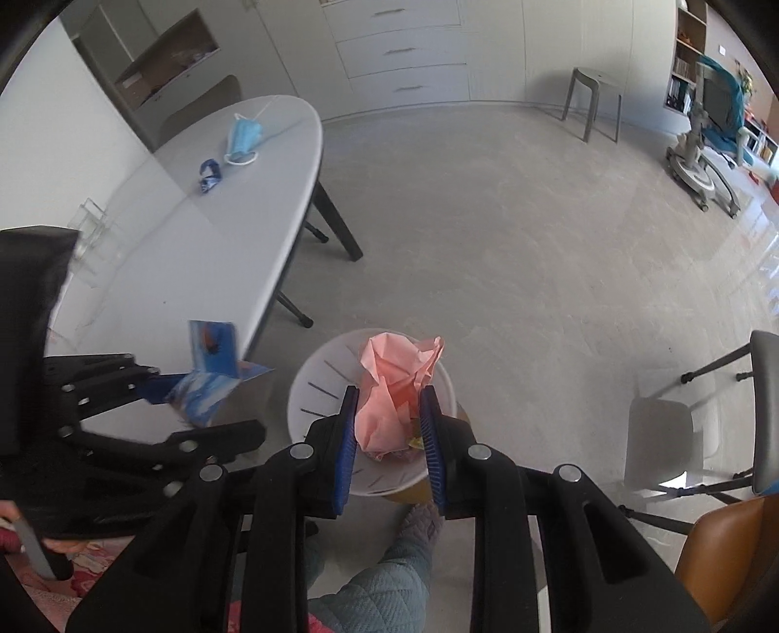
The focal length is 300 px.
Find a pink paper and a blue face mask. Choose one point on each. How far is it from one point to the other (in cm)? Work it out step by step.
Pink paper: at (398, 365), depth ≈ 12.2 cm
Blue face mask: at (247, 133), depth ≈ 38.4 cm
Gap across the image ≈ 40.5 cm
Depth gap = 38.4 - 12.2 = 26.2 cm
Distance = √(gap across the image² + depth gap²) = √(40.5² + 26.2²) = 48.2 cm
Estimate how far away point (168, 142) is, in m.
0.72
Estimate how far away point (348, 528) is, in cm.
77.3
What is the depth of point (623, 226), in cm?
100.8
